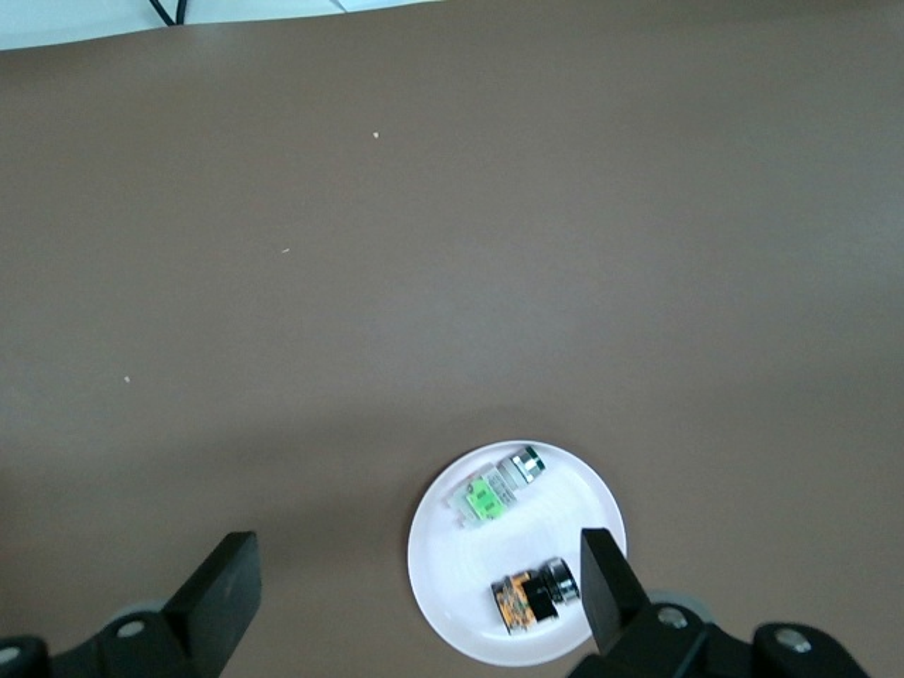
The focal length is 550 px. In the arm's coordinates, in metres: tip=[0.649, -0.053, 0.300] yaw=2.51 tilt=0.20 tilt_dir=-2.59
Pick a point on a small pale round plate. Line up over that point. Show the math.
Small pale round plate: at (456, 561)
Spot straight below the gripper: (412, 436)
Offset right in the image ≈ 0.037 m
Offset up in the image ≈ -0.107 m
Image right, in the arm's axes = (cos(yaw), sin(yaw)) = (cos(2.51), sin(2.51)) = (-0.807, 0.590)
Image up, in the arm's axes = (-sin(yaw), cos(yaw)) = (-0.590, -0.807)
Move = offset right · image right + offset up · image up = 0.037 · (-0.807, 0.590) + (-0.107) · (-0.590, -0.807) = (0.033, 0.108) m
Goal = tip + move = (0.649, -0.053) + (0.033, 0.108) = (0.682, 0.055) m
Length of the move = √(0.033² + 0.108²) = 0.113 m
Already lined up (within 0.02 m)? 0.113 ≥ 0.02, so no
